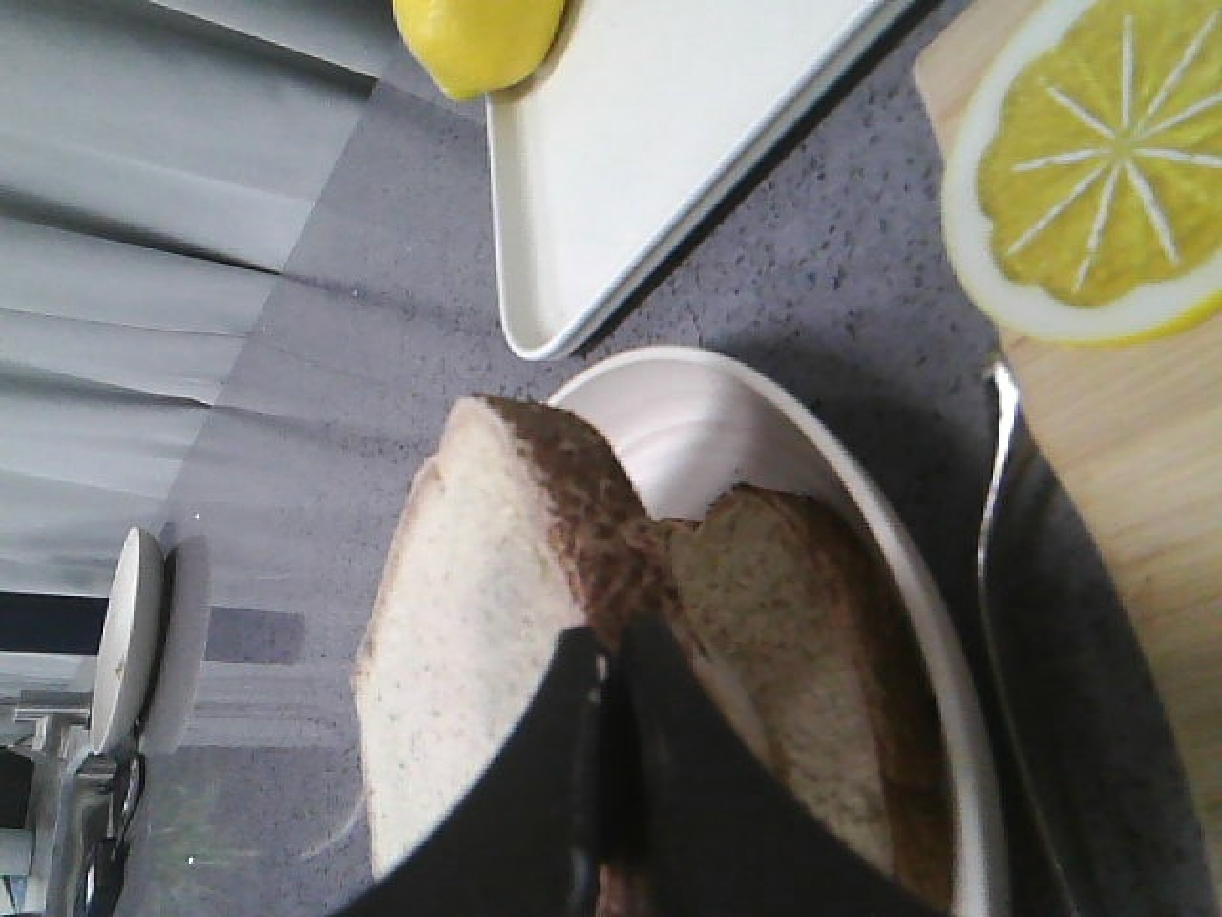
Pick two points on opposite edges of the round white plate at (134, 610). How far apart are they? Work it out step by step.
Physical size ≈ 20.6 cm
Edge pixels: (107, 752), (150, 534)
Apparent size = sqrt((150 - 107)^2 + (752 - 534)^2) = 222 px
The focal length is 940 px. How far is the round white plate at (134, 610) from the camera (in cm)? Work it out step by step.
Depth = focal length * physical size / apparent size = 940 * 20.6 / 222 = 87.2 cm
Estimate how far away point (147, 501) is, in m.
1.04
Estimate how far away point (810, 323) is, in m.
0.21
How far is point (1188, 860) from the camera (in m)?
0.12
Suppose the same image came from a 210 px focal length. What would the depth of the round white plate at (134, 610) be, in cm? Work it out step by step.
Depth = focal length * physical size / apparent size = 210 * 20.6 / 222 = 19.5 cm
